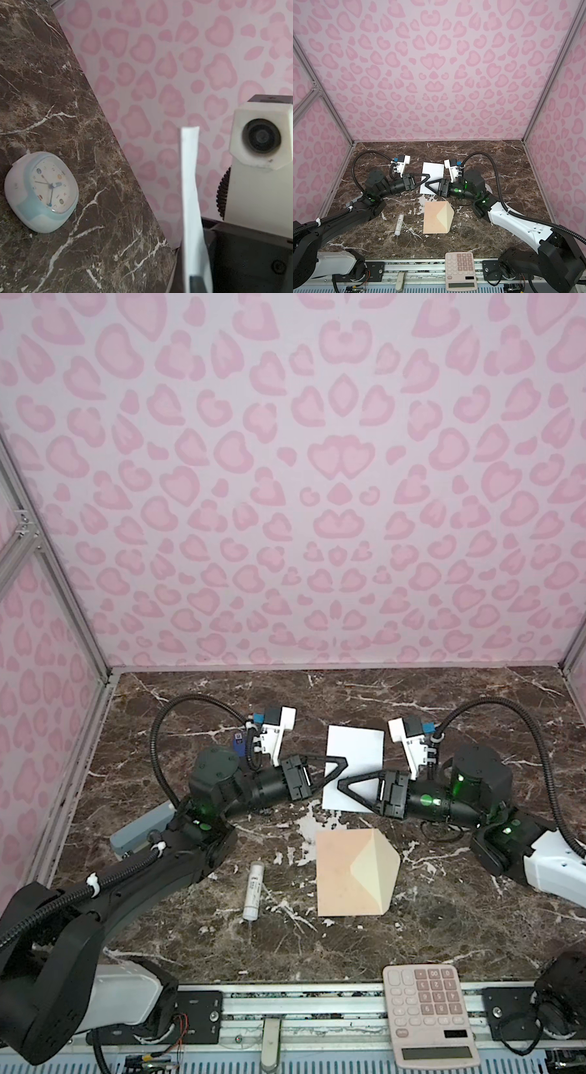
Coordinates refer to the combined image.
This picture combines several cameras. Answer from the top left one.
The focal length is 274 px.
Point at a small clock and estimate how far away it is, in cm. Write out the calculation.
Position in the image: (41, 198)
Endpoints: (16, 161), (66, 220)
Size in pixels = sqrt((66 - 16)**2 + (220 - 161)**2) = 77 px
Actual size ~ 9.8 cm
Distance from the camera = focal length * actual size / size in pixels = 274 * 9.8 / 77 = 34.9 cm
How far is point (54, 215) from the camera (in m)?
0.360
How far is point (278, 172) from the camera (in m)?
0.158
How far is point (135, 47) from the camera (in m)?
0.731
